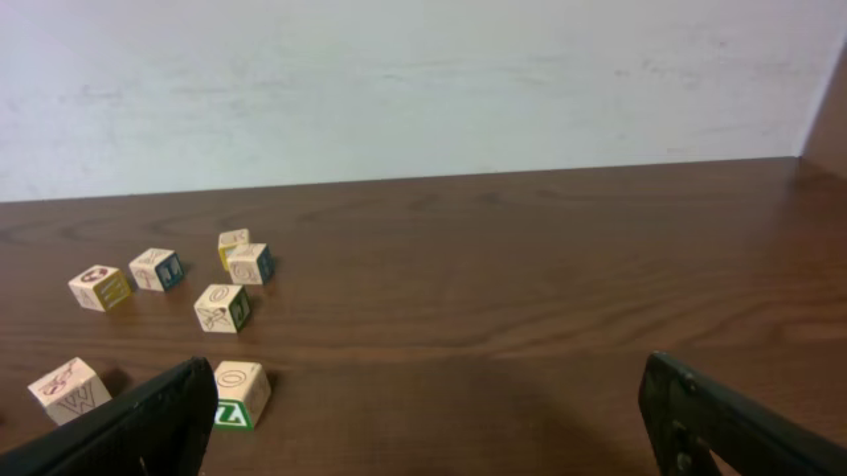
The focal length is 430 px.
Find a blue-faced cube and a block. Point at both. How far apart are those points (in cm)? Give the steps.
Blue-faced cube: at (156, 271), depth ≈ 39.6 cm
Block: at (69, 390), depth ≈ 27.8 cm
Difference in the image plane ≈ 7.0 cm
Depth difference = 39.6 - 27.8 = 11.8 cm
Straight-line distance = √(difference in the image plane² + depth difference²) = √(7.0² + 11.8²) = 13.7 cm
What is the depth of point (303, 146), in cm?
58.1
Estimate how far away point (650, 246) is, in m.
0.437
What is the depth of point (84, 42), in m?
0.515
